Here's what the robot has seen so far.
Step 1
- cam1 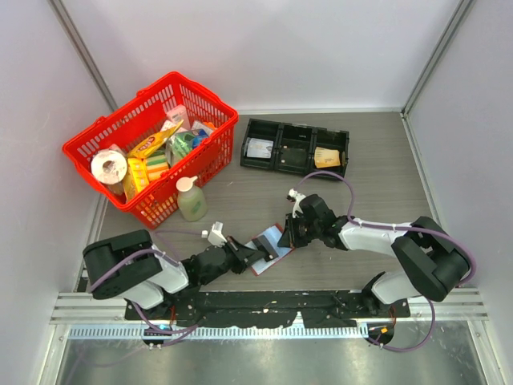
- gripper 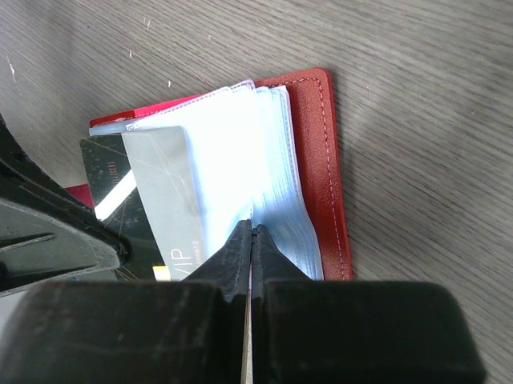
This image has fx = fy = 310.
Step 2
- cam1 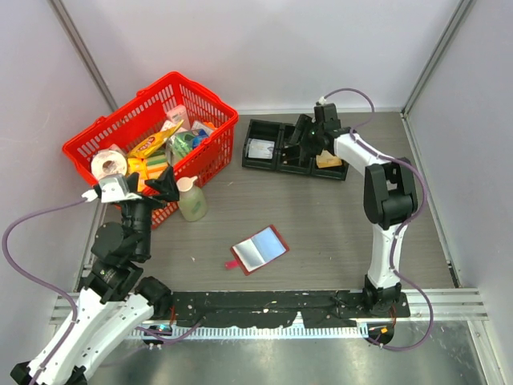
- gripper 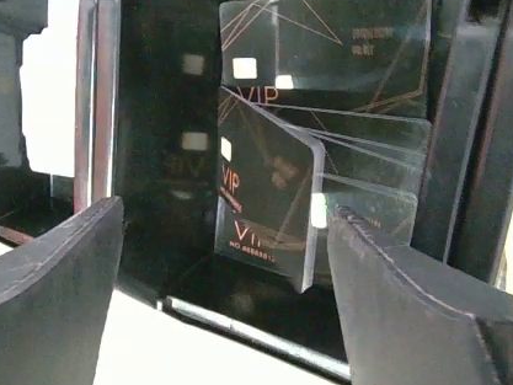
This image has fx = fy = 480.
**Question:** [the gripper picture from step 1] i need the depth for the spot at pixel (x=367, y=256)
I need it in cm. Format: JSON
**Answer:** {"estimate_cm": 12.9}

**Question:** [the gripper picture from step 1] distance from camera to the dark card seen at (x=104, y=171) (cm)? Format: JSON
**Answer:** {"estimate_cm": 14.6}

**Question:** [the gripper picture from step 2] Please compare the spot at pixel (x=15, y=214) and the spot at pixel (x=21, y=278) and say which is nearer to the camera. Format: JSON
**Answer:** {"estimate": "spot at pixel (x=21, y=278)"}

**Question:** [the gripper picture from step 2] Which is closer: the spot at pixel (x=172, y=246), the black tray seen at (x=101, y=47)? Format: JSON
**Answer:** {"estimate": "black tray seen at (x=101, y=47)"}

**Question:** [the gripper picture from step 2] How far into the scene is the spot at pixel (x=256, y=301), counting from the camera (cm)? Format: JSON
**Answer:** {"estimate_cm": 21.7}

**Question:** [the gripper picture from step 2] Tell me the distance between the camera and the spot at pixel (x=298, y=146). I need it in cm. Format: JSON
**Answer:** {"estimate_cm": 20.8}

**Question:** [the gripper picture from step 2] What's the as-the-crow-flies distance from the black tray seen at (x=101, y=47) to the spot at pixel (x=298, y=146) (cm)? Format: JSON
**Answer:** {"estimate_cm": 9.2}

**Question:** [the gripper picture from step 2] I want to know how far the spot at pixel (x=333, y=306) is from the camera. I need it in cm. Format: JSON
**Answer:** {"estimate_cm": 21.8}

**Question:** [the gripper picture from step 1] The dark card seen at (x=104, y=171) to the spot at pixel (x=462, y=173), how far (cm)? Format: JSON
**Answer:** {"estimate_cm": 14.6}

